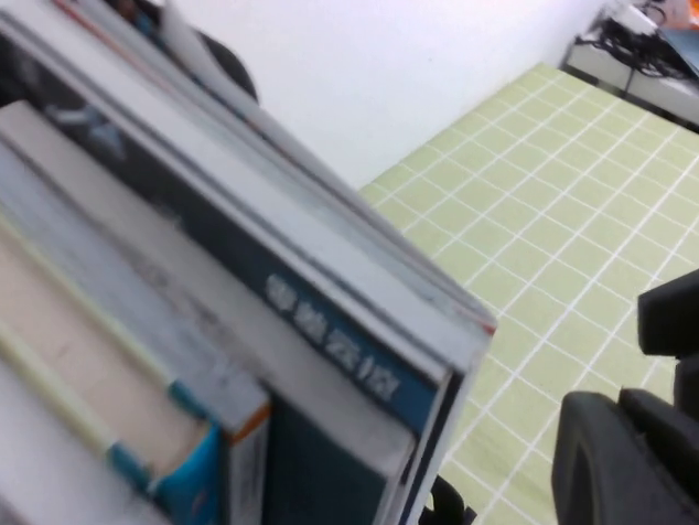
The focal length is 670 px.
- what depth is the surface at (409, 186) at
In cm, please. Return JSON.
- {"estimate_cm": 65.7}
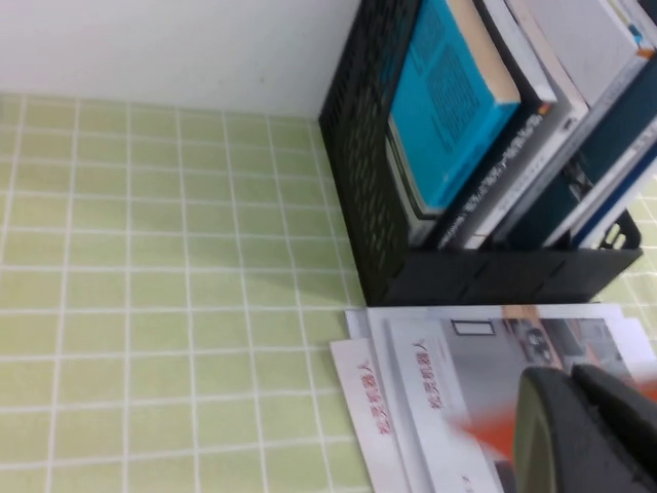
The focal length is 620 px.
- what depth is the book holder at (359, 154) at
In cm, please. Return JSON.
- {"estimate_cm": 62.2}
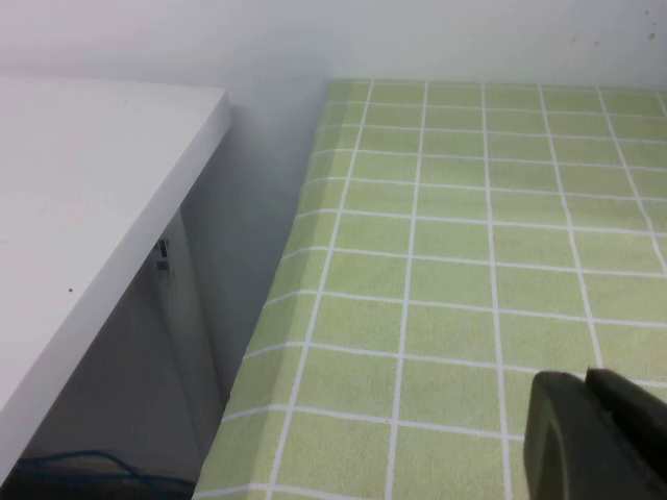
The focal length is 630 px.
- what depth is the white desk at (82, 208) at
In cm, please. Return JSON.
- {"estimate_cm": 42.0}
